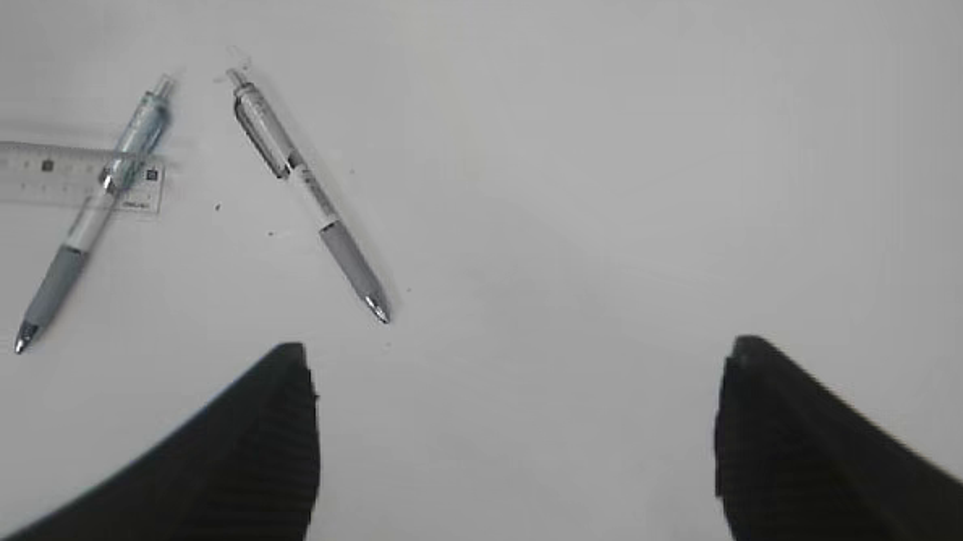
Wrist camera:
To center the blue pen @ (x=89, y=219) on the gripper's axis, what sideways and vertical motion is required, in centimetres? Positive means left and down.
20.1, 9.8
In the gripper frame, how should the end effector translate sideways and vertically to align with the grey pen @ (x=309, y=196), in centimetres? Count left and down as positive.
9.6, 9.0
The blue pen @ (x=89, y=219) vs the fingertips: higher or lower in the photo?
higher
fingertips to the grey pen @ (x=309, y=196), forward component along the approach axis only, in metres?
0.262
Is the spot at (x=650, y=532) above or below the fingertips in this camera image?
below
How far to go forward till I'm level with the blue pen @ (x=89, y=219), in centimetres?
25.6
